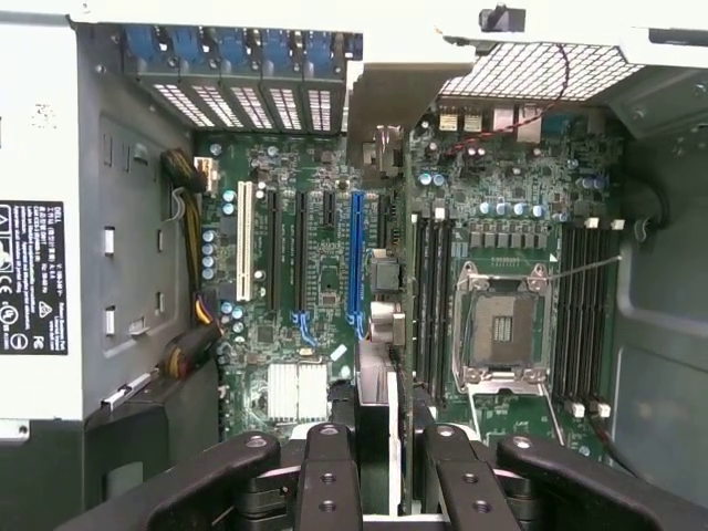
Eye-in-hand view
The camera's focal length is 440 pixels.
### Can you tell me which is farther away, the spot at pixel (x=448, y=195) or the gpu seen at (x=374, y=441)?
The spot at pixel (x=448, y=195).

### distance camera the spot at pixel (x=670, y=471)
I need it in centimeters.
Roughly 28.7 centimeters.

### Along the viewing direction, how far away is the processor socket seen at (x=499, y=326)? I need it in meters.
Roughly 0.338 meters.

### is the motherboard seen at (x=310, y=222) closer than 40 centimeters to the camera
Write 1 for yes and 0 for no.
1

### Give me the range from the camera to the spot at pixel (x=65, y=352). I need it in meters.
Roughly 0.182 meters.

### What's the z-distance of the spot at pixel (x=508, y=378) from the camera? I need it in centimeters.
Roughly 33.5 centimeters.

